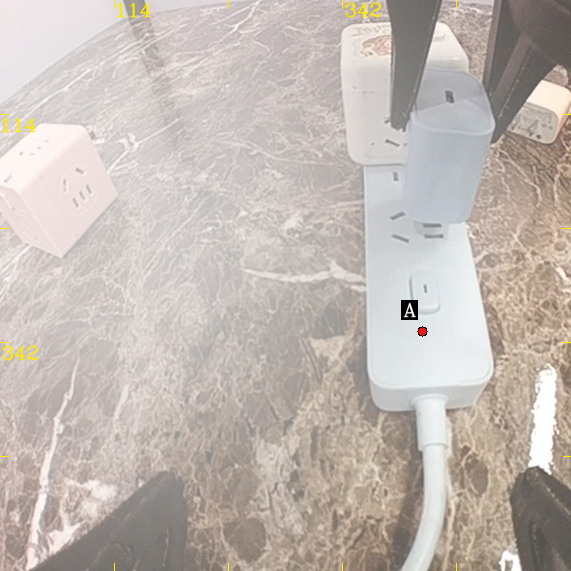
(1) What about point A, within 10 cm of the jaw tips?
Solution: Yes.
